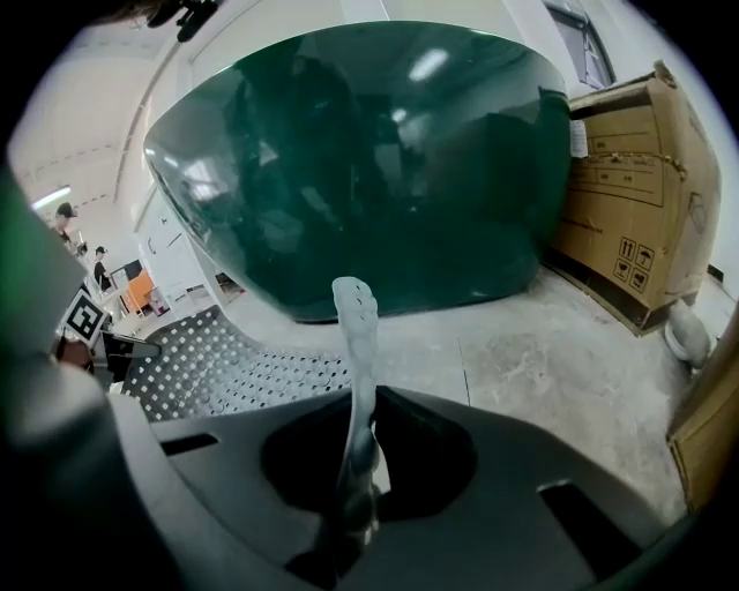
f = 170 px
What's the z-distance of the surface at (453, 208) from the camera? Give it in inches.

9.2 inches

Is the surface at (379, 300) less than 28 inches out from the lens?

yep

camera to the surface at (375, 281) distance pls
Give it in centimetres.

32.7 centimetres

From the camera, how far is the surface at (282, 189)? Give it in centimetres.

21.4 centimetres

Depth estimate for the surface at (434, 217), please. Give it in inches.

9.6 inches

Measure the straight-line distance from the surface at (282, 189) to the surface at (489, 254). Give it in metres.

0.363 metres

